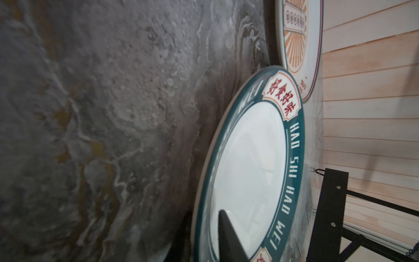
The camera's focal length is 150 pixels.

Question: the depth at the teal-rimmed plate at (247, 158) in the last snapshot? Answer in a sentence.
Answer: The picture puts the teal-rimmed plate at (247, 158) in the last snapshot at a depth of 129 mm.

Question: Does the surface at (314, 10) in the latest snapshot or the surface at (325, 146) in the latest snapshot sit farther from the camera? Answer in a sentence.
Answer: Checking the surface at (314, 10) in the latest snapshot against the surface at (325, 146) in the latest snapshot, the farther from the camera turns out to be the surface at (325, 146) in the latest snapshot.

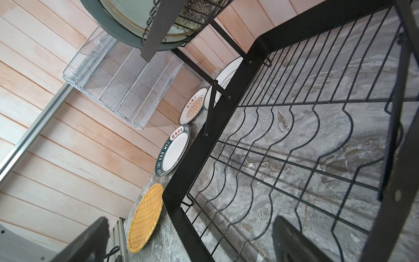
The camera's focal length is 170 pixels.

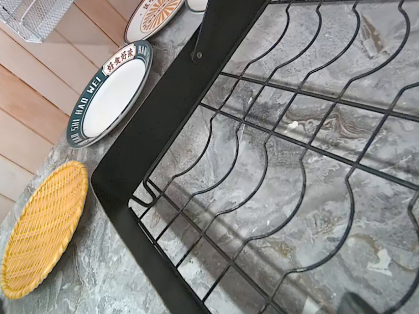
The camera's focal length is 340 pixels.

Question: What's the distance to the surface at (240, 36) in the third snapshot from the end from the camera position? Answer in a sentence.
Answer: The estimated depth of the surface at (240, 36) in the third snapshot from the end from the camera is 117 mm.

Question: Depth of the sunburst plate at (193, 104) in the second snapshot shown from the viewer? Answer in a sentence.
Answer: The distance between the lens and the sunburst plate at (193, 104) in the second snapshot shown is 723 mm.

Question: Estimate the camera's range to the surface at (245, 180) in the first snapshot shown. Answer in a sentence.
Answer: The distance from the camera to the surface at (245, 180) in the first snapshot shown comes out to 130 mm.

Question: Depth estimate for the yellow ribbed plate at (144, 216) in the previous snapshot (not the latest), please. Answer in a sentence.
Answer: The yellow ribbed plate at (144, 216) in the previous snapshot (not the latest) has a depth from the camera of 493 mm.

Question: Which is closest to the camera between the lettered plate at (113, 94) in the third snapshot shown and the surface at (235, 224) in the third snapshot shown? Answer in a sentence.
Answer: Between the lettered plate at (113, 94) in the third snapshot shown and the surface at (235, 224) in the third snapshot shown, the one that comes first in depth is the surface at (235, 224) in the third snapshot shown.

